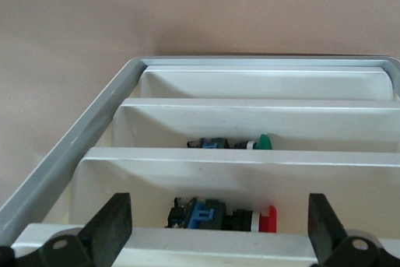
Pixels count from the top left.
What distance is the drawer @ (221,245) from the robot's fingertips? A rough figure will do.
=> Approximately 2 centimeters.
